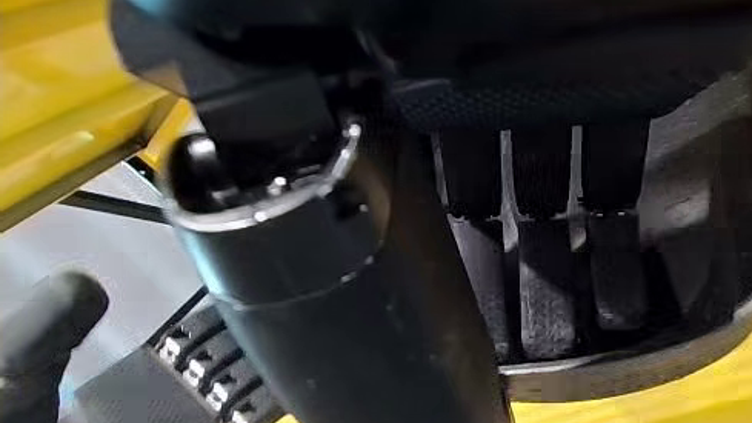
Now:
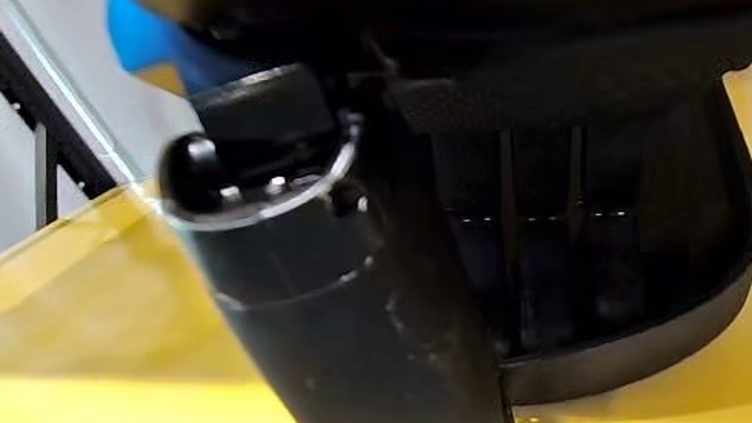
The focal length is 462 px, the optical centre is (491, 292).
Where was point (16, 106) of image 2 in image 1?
hidden
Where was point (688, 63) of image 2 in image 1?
on the gripper
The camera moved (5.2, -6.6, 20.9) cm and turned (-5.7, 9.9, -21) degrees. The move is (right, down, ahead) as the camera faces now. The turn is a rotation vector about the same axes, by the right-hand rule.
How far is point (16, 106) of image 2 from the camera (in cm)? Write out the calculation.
In image 1: hidden, so can't triangulate
Depth ≈ 63.6 cm
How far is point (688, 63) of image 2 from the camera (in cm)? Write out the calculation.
In image 1: it moves with the camera, so can't triangulate
Depth ≈ 5.6 cm
